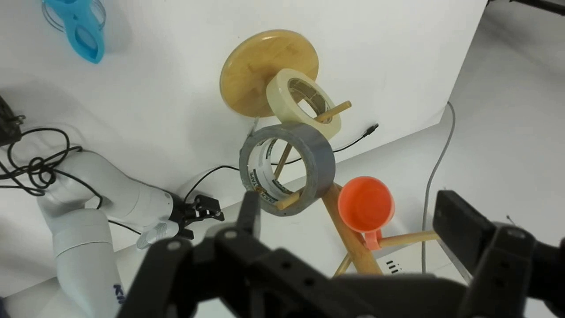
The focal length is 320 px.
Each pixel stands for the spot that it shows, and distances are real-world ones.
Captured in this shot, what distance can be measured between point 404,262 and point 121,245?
2.165 ft

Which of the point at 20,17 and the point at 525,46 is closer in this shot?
the point at 20,17

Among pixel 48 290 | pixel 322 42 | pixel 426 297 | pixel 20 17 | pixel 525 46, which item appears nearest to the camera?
pixel 426 297

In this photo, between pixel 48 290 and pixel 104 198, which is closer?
pixel 104 198

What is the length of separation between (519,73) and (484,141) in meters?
0.248

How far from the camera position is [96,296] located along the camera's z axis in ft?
1.456

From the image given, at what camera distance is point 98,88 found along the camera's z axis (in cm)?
44.2

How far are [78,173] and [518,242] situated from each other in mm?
532

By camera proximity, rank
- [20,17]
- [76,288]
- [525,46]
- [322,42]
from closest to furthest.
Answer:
[20,17] → [76,288] → [322,42] → [525,46]

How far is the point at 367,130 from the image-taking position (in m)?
0.765

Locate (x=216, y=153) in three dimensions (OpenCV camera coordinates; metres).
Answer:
(-0.131, -0.012, 0.637)

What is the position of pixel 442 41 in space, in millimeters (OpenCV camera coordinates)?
(302, -225, 618)

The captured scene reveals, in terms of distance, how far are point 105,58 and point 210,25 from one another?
0.456 feet

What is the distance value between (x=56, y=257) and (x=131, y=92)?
25.4 cm

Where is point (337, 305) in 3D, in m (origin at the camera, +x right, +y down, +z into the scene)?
(0.012, 0.033, 0.074)

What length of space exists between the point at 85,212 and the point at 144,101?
18.9cm

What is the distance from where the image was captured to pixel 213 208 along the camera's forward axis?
28.80 inches

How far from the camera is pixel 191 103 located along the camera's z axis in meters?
0.519

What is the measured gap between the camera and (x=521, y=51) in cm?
91.9

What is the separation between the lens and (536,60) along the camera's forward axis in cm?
89.8

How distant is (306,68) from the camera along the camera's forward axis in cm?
53.8

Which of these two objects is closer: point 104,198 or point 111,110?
point 111,110

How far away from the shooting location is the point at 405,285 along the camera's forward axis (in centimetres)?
9.2
